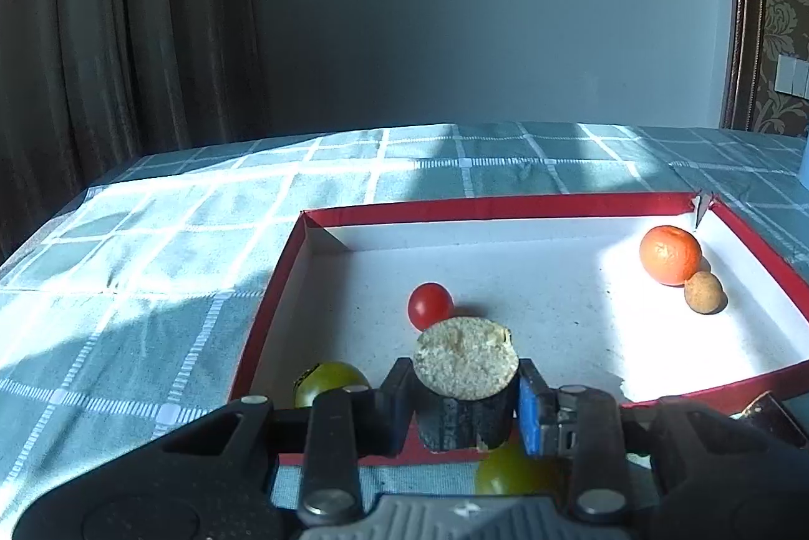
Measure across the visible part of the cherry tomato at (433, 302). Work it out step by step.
Physical size ≈ 2.6 cm
Endpoints: (407, 315), (450, 294)
Size in pixels = √((450 − 407)² + (315 − 294)²) = 48 px
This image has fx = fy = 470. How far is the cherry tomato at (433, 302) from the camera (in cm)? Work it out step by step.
Distance from the camera = focal length × physical size ÷ size in pixels = 470 × 2.6 ÷ 48 = 25.5 cm
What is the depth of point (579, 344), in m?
0.251
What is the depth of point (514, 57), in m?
1.066
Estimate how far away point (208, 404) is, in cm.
20.8
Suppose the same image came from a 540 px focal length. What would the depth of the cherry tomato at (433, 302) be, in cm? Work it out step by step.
Distance from the camera = focal length × physical size ÷ size in pixels = 540 × 2.6 ÷ 48 = 29.2 cm
